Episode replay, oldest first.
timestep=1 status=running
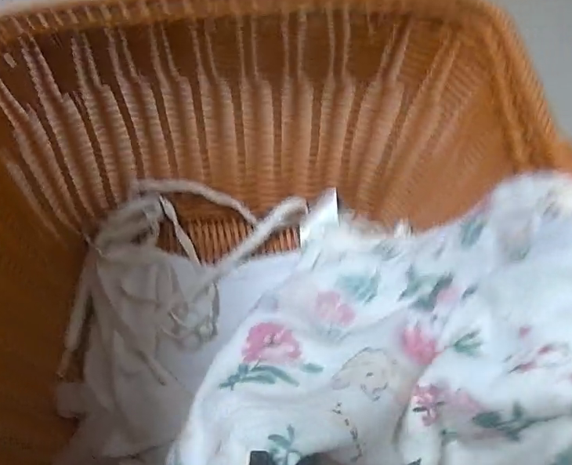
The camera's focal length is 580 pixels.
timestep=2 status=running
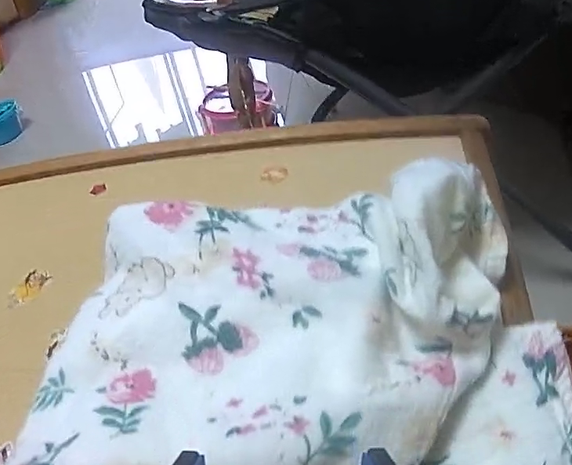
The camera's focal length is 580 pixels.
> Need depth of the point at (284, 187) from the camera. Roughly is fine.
Approximately 0.39 m
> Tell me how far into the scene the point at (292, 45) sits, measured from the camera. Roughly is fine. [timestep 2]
Approximately 0.71 m
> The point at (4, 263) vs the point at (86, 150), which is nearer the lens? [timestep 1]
The point at (4, 263)
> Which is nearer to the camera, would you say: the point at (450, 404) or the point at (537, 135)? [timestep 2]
The point at (450, 404)
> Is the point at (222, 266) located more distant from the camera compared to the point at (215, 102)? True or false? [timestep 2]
False
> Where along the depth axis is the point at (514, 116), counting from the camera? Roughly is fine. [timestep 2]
Approximately 1.28 m
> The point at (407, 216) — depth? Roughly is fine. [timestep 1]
Approximately 0.40 m
